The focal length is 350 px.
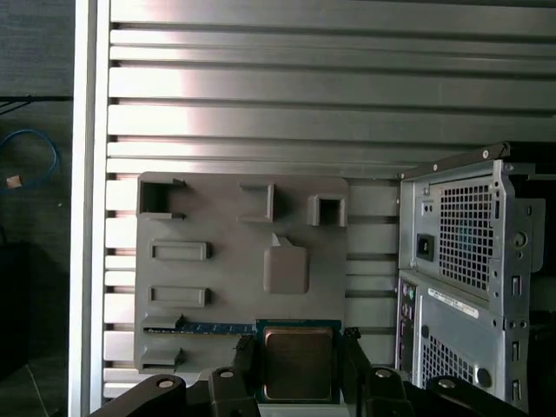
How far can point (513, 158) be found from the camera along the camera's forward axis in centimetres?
19.8

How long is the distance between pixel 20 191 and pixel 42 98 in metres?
0.349

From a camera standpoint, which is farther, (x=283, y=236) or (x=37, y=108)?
(x=37, y=108)

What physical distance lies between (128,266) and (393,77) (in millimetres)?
347

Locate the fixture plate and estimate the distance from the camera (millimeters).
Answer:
(235,218), 358 millimeters

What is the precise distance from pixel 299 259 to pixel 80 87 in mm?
310

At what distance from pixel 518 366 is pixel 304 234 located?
0.208 metres

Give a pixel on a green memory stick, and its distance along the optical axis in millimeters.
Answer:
[218, 328], 346 millimeters

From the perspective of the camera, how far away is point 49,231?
1206 mm

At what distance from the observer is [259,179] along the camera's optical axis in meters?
0.361

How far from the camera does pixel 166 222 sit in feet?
1.172

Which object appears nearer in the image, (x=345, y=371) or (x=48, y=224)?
(x=345, y=371)

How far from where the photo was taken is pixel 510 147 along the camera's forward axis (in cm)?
19.3

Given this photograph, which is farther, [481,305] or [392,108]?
[392,108]

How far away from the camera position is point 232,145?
36.6 centimetres

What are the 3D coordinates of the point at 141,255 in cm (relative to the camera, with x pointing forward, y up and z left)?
(35.7, -4.4, 14.1)

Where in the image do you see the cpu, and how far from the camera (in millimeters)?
[297,360], 148 millimeters

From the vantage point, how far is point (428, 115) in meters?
0.368

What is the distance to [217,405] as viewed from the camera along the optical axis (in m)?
0.090

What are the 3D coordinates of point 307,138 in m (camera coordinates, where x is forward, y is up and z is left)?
(0.366, 0.079, -0.032)
